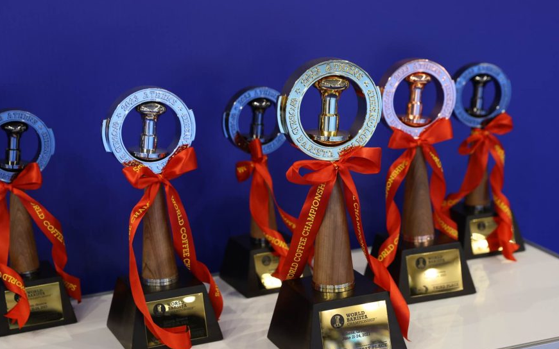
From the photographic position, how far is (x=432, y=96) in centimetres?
166

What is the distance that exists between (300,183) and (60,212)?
51 cm

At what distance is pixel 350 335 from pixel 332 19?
69cm

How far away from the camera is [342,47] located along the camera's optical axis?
1.56 metres

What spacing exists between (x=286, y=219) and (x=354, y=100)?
0.31 m

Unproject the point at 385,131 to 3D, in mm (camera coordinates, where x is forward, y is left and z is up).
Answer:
(1620, -224, 90)

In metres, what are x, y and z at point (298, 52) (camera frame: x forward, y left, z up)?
(1.53, -0.04, 0.24)

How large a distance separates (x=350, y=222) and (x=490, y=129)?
35cm

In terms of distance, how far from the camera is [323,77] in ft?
3.67

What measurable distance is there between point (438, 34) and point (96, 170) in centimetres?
77

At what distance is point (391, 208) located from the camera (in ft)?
4.41

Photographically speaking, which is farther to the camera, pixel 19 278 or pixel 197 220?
pixel 197 220

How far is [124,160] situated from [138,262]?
0.37m

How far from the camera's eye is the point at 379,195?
5.47ft

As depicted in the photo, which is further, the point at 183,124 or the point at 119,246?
the point at 119,246

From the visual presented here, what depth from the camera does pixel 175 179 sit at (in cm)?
148

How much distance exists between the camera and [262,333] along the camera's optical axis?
1.25 m

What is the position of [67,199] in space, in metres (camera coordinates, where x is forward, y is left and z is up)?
(1.41, 0.39, -0.05)

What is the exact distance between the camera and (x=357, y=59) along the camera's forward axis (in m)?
1.58

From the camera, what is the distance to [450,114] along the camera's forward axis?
4.79ft

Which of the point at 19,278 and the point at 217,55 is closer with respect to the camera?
the point at 19,278
